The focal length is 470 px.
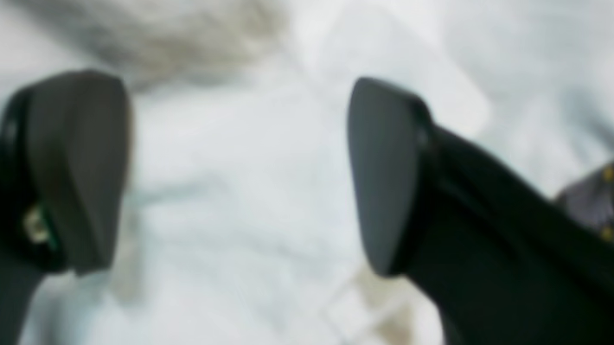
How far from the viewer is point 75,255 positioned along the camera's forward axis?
84mm

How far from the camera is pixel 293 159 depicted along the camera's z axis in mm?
147

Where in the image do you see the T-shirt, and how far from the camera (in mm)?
(460, 4), 161 mm

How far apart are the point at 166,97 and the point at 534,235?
9.9 centimetres

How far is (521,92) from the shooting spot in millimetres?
179

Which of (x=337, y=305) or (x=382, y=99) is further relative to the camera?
(x=337, y=305)

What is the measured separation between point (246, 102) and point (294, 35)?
0.081 ft

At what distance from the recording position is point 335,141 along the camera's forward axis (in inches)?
5.92

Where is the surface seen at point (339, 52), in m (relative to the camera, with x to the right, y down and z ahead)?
(0.010, -0.038, 0.149)

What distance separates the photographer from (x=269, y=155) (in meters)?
0.145

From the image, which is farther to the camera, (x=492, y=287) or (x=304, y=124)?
(x=304, y=124)

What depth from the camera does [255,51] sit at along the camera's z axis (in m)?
0.137

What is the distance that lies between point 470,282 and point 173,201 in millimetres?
89

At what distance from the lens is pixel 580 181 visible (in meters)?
0.212

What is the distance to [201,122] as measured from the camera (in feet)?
0.449

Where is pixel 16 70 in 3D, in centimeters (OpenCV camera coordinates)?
(-7.5, -2.6, 11.2)

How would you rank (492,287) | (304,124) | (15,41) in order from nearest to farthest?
1. (492,287)
2. (15,41)
3. (304,124)

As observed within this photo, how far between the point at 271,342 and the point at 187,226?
0.161 feet
